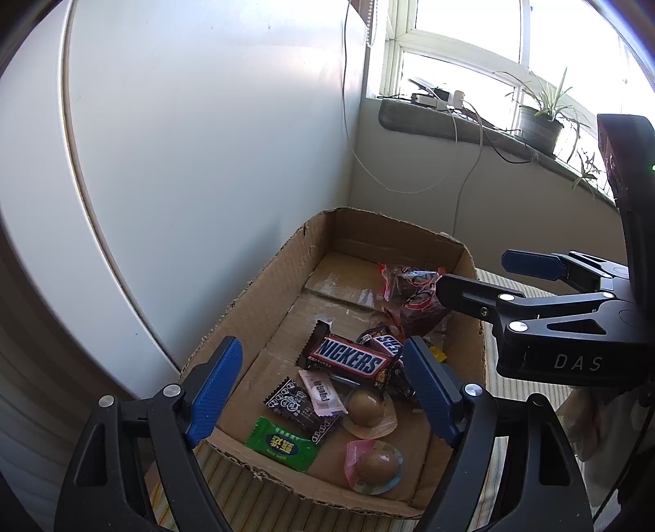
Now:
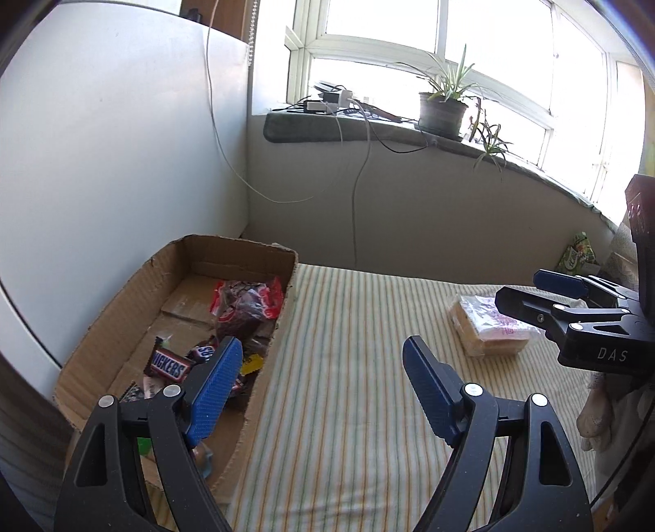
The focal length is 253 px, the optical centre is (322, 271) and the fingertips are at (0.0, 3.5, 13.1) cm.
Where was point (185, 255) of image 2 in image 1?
[332, 229]
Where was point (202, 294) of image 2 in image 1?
[354, 275]
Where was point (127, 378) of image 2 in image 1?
[270, 370]
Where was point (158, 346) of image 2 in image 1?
[324, 332]
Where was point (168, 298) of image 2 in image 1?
[311, 275]
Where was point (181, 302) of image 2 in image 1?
[331, 282]
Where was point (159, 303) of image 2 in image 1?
[303, 279]
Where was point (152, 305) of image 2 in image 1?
[298, 281]
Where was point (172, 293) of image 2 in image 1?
[315, 270]
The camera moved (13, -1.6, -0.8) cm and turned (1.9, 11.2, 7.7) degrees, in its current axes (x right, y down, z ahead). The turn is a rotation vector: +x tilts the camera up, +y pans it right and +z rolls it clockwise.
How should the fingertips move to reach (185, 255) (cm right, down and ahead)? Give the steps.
In image 1: (332, 229)
Lens distortion: too large to triangulate
Depth by eye ≈ 30.1 cm
Right of the camera ≈ -18.2 cm
Down from the camera ≈ -2.2 cm
From the fingertips = (right, down, depth) - fingertips = (-18.2, -2.2, 30.1) - (0.0, 3.5, 13.1) = (-18.2, -5.7, 17.0) cm
Is that point where the fingertips would close? no
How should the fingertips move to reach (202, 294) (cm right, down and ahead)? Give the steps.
In image 1: (354, 275)
Lens distortion: too large to triangulate
Depth by eye ≈ 28.9 cm
Right of the camera ≈ -14.9 cm
Down from the camera ≈ 2.8 cm
From the fingertips = (right, down, depth) - fingertips = (-14.9, 2.8, 28.9) - (0.0, 3.5, 13.1) = (-14.9, -0.7, 15.8) cm
Is that point where the fingertips would close? no
